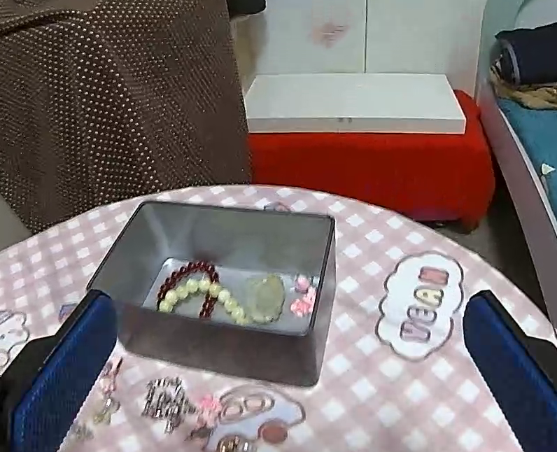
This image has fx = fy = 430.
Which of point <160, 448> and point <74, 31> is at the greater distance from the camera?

point <74, 31>

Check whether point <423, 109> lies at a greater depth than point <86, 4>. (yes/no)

yes

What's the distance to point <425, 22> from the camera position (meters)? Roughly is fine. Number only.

1.17

